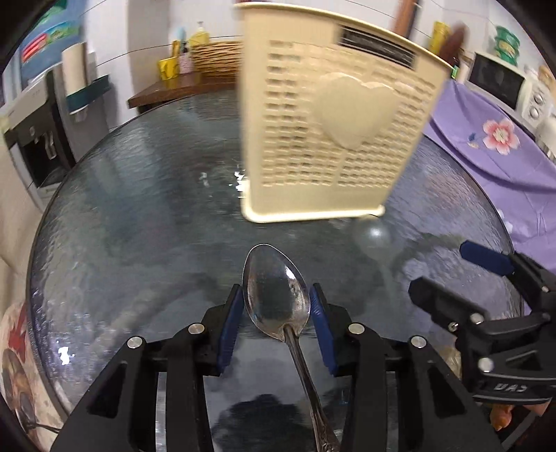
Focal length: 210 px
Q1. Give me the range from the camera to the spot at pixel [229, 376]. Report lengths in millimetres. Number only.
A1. 102

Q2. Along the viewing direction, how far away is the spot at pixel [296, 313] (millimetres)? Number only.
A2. 126

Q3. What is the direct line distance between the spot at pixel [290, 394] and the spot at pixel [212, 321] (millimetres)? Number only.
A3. 66

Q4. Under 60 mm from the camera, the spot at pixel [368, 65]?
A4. No

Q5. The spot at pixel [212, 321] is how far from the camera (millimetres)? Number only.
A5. 86

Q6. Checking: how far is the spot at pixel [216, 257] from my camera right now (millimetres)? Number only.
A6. 153

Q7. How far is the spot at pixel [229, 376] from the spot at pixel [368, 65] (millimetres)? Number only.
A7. 191

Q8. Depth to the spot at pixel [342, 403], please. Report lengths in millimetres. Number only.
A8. 93

